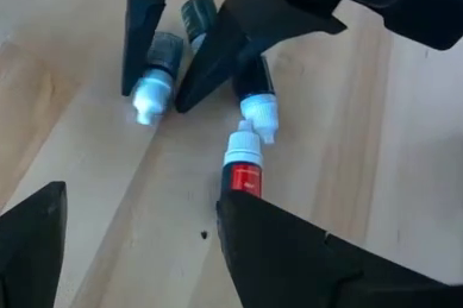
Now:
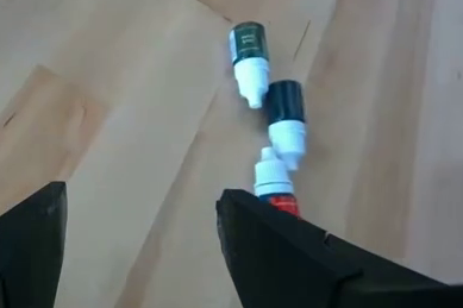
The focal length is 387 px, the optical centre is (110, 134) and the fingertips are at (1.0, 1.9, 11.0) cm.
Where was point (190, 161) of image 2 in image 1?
[160, 136]
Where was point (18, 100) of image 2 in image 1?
out of view
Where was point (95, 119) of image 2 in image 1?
[64, 95]
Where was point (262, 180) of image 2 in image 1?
[233, 148]
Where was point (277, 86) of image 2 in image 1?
[247, 61]
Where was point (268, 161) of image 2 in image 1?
[242, 132]
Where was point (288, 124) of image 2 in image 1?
[261, 98]
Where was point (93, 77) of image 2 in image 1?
[62, 55]
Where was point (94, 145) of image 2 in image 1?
[63, 121]
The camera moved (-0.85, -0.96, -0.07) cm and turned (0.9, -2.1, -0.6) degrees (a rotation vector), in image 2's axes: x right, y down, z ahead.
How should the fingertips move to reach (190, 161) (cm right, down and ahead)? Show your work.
In image 1: (160, 136)
Lens distortion: small
With the camera's turn undone = (160, 136) rotated by (-0.9, 2.1, 0.6) degrees = (174, 143)
Shift in y = 143 - 161 = -18 px
Pixels from centre = 143 - 134 = 9 px
Depth = (focal length * move down - pixels from centre * move ahead) / shift = (387 * (-0.96) - 9 * (-0.07)) / (-18) = (-371.52 - (-0.63)) / (-18) = -370.89 / (-18) = 20.6 cm
Right of the camera = (x - centre x) * depth / focal length = (190 - 110) * 20.6 / 387 = 4.3 cm
Down from the camera = (y - centre y) * depth / focal length = (161 - 134) * 20.6 / 387 = 1.4 cm
Offset = (right, down, depth) - fingertips = (4.3, 1.4, 20.6) - (1.0, 1.9, 11.0) = (3.3, -0.5, 9.6) cm
Would the fingertips close on that exact spot? no
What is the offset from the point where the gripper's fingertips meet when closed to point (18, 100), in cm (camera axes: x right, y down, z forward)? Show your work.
In image 1: out of view, so can't triangulate
Estimated depth ~ 19.6 cm
Right of the camera = (x - centre x) * depth / focal length = (18 - 110) * 19.6 / 387 = -4.7 cm
Down from the camera = (y - centre y) * depth / focal length = (100 - 134) * 19.6 / 387 = -1.7 cm
Offset = (right, down, depth) - fingertips = (-4.7, -1.7, 19.6) - (1.0, 1.9, 11.0) = (-5.7, -3.6, 8.6) cm
Would the fingertips close on that exact spot? no
